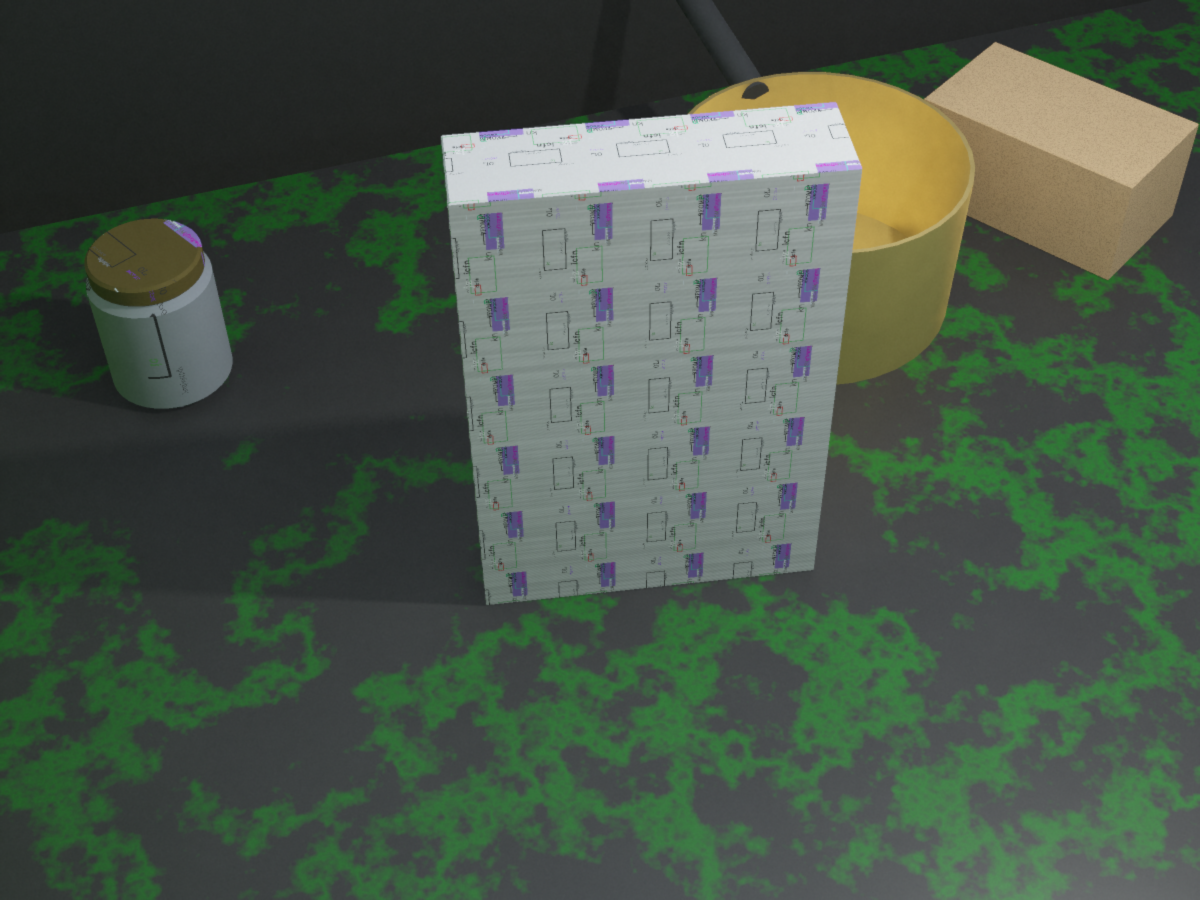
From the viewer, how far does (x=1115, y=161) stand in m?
1.160

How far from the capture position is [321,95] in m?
1.318

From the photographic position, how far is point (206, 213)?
4.150 ft

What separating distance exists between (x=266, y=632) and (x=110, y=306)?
236 mm

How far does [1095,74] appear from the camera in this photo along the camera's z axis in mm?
1379

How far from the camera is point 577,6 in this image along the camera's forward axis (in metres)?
1.337

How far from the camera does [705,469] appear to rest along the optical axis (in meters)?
0.939

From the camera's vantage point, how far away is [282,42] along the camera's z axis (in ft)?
4.184

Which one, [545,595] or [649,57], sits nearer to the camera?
[545,595]

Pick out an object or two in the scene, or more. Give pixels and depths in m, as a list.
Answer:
- box (650,343): 0.866 m

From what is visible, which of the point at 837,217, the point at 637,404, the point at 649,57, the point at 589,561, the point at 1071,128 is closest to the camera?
the point at 837,217

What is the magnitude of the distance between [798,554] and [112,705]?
1.325 feet

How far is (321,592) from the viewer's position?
1008 millimetres

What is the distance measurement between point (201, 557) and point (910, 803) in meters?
0.444

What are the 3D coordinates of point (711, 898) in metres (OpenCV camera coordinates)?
(0.057, 0.229, 0.864)

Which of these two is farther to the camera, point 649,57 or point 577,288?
point 649,57

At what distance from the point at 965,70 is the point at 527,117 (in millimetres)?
362

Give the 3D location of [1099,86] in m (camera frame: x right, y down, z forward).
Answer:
(0.361, -0.263, 1.223)
